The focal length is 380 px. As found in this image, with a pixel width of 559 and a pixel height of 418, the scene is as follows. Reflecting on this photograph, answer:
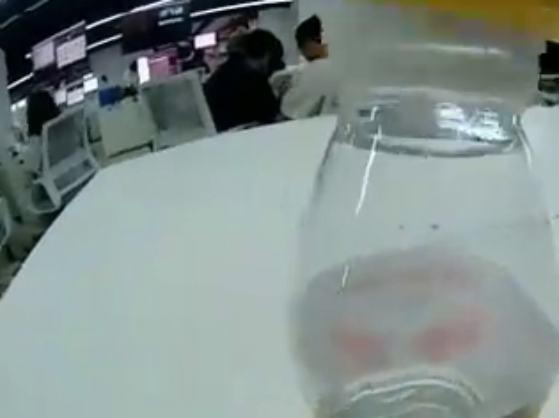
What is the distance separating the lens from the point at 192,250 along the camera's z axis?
0.365m

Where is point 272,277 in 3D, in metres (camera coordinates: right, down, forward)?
(-0.006, 0.053, 0.297)

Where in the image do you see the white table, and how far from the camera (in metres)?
[123, 355], 0.246 metres

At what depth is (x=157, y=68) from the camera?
2.961 meters

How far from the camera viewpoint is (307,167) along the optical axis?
0.532 m

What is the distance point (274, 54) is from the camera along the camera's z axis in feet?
6.354

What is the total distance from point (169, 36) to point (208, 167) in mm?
2772

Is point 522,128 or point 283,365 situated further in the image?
point 522,128

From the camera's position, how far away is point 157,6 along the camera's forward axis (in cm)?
270.1

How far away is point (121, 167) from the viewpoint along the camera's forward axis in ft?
2.601

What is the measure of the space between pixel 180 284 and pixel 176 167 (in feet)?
1.292

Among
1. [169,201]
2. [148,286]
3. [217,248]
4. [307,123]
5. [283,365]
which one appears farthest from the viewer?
[307,123]

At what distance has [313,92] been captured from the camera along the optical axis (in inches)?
72.25

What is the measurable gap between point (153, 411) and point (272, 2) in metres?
6.236

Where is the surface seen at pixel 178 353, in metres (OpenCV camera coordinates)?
(-0.074, 0.092, 0.237)

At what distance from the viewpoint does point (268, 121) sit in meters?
1.961

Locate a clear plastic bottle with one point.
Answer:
(426,286)

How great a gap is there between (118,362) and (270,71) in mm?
1863

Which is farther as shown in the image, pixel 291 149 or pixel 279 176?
pixel 291 149
